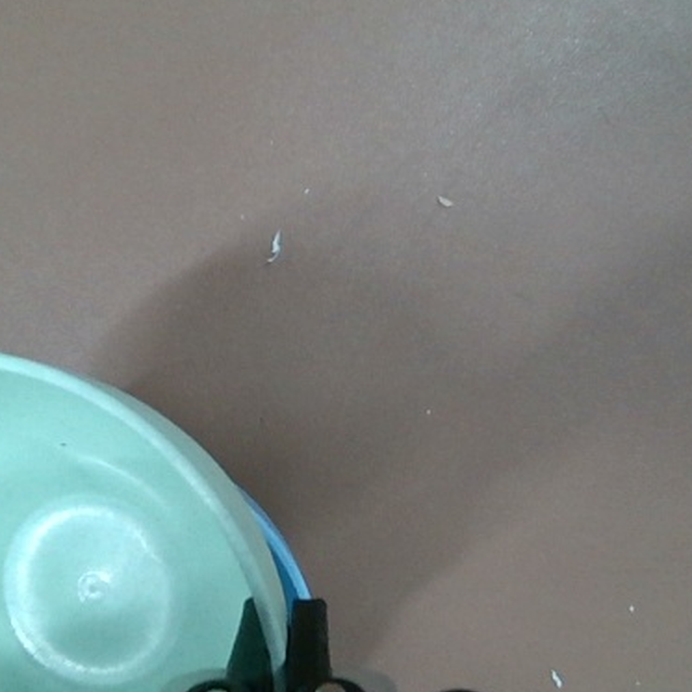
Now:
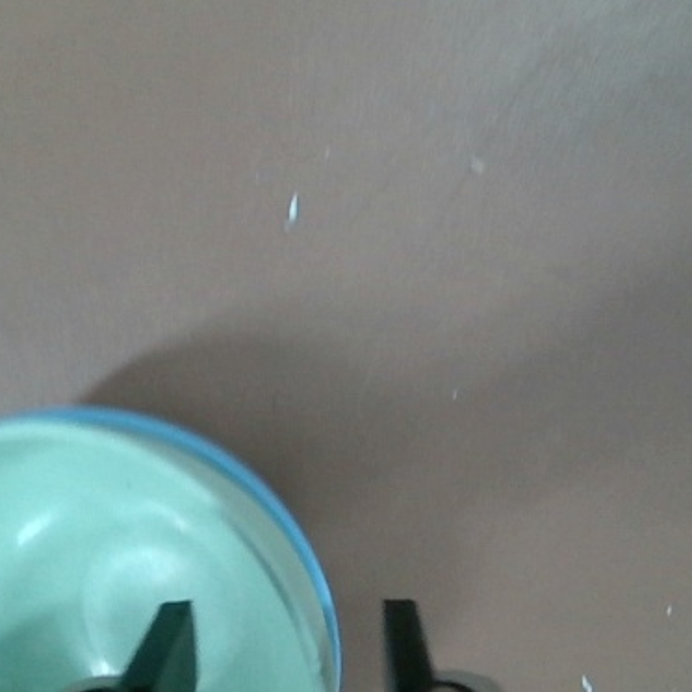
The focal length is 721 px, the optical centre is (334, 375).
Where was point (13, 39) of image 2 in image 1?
[18, 93]
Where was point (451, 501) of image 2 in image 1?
[427, 510]
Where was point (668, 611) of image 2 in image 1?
[630, 608]
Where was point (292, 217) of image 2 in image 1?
[275, 252]
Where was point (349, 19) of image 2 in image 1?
[324, 70]
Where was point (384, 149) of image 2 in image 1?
[359, 188]
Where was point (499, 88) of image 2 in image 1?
[464, 130]
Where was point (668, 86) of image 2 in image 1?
[619, 125]
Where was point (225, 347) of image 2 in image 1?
[216, 371]
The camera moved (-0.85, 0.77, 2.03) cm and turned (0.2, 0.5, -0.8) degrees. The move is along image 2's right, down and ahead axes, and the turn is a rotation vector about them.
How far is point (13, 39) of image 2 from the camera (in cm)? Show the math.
In image 1: (18, 93)
Lens distortion: small
With the camera's turn undone = (18, 93) rotated by (-0.2, -0.5, 0.8) degrees = (15, 90)
Parallax in y = 90 - 39 = 51 px
Pixels from centre = 90 - 375 = -285 px
Depth = (focal length · move down - pixels from centre · move ahead) / parallax = (721 · 0.77 - (-285) · 2.03) / 51 = (555.17 - (-578.55)) / 51 = 1133.72 / 51 = 22.2 cm
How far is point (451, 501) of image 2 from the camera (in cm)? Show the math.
In image 1: (427, 510)
Lens distortion: small
With the camera's turn undone = (427, 510) rotated by (-0.2, -0.5, 0.8) degrees = (419, 514)
Parallax in x = 419 - 451 = -32 px
Pixels from centre = 419 - 334 = 85 px
Depth = (focal length · move right - pixels from centre · move ahead) / parallax = (721 · (-0.85) - 85 · 2.03) / (-32) = (-612.85 - 172.55) / (-32) = -785.4 / (-32) = 24.5 cm
